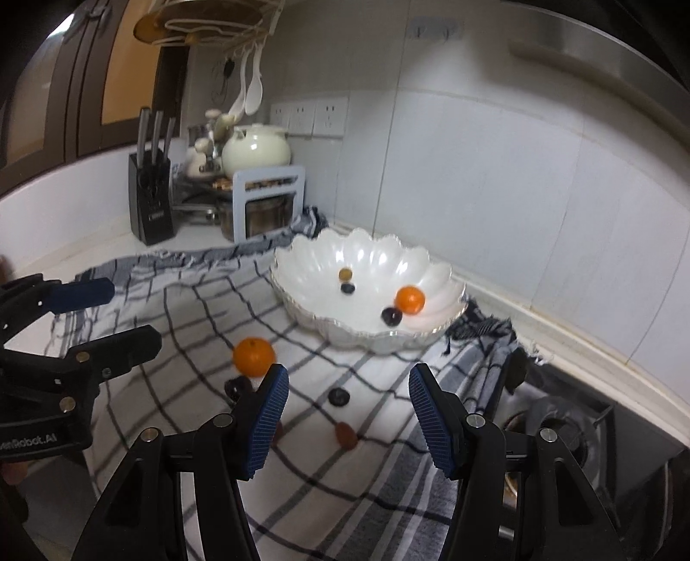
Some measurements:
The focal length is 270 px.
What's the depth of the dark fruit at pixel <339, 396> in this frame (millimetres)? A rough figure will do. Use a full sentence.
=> The photo places the dark fruit at pixel <339, 396> at a depth of 260 mm.
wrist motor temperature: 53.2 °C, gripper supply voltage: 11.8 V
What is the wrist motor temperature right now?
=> 53.2 °C
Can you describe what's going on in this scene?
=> A robot gripper is reaching over a kitchen counter covered with a checked cloth. Some orange and dark fruits lie on the cloth, and a few more sit in a white bowl with a wavy rim. Behind them are a tiled wall, a knife block and some cookware, with a gas stove on the right.
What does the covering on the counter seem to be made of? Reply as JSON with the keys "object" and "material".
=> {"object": "counter covering", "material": "fabric"}
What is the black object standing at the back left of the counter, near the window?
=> It is a knife block with several knives in it.
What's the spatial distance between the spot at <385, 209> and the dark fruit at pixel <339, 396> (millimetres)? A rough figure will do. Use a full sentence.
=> The spot at <385, 209> and the dark fruit at pixel <339, 396> sit about 380 mm from each other.
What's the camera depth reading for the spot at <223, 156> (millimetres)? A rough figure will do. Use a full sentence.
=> In this image, the depth of the spot at <223, 156> is roughly 491 mm.
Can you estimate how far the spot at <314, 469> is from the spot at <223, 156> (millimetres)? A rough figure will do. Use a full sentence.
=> In the real scene, the spot at <223, 156> and the spot at <314, 469> are separated by 607 mm, point to point.
